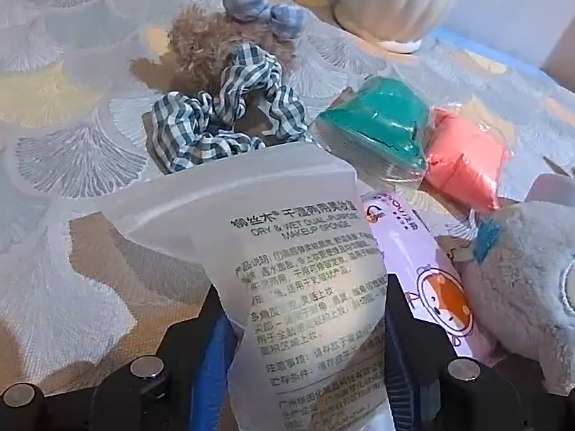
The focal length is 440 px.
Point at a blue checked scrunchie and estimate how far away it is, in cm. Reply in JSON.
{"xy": [191, 130], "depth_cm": 16.8}
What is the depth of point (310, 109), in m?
0.226
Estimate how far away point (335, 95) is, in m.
0.242
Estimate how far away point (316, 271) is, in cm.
10.4
